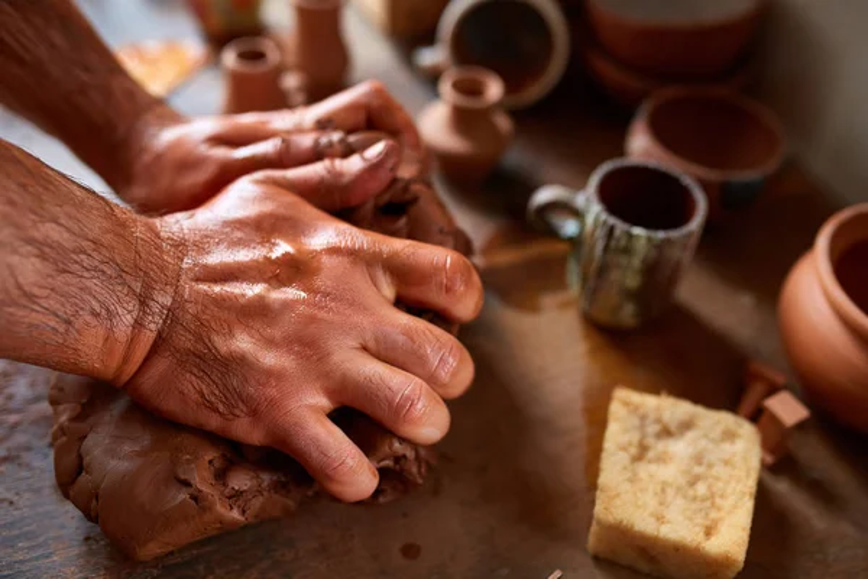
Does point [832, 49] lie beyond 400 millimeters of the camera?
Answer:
yes
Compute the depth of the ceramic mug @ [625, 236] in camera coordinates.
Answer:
About 589 millimeters from the camera.
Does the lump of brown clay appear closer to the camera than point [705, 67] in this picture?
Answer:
yes
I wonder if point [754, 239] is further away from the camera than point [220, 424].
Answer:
yes
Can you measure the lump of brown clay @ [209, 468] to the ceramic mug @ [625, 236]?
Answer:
About 255 millimeters, straight-line.
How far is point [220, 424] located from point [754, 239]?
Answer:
About 387 millimeters.
